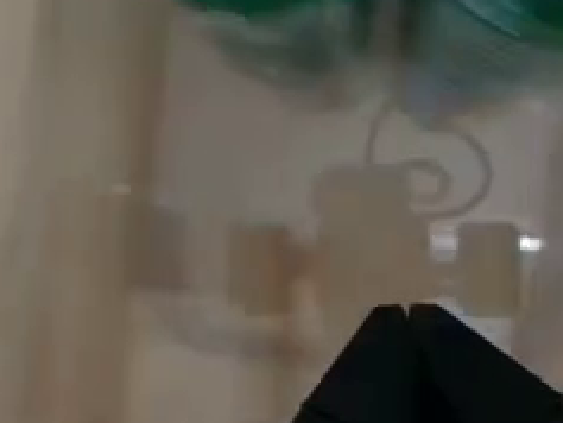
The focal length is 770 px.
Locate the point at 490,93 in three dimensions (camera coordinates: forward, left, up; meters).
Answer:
(0.264, -0.073, 0.041)

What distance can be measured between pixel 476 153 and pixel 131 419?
15.5 centimetres

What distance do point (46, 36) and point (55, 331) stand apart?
0.348 feet

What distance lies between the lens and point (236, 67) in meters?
0.273

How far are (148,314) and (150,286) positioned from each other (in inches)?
0.40

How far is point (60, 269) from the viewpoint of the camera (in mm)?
282

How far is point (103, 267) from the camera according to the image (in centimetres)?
28.0

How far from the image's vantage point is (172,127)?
276 millimetres

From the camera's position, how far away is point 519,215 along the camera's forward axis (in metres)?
0.264

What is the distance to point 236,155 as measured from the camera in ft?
0.900

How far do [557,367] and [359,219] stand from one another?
8.6 centimetres

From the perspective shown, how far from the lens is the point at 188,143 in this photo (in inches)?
10.87

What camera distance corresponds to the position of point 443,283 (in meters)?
0.267

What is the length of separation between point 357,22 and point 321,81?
2.4cm

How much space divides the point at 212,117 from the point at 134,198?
4.0 cm

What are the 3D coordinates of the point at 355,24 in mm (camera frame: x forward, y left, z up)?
(269, -26, 65)

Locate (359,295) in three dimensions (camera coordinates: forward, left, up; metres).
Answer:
(0.271, -0.028, -0.030)

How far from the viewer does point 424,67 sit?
10.49 inches
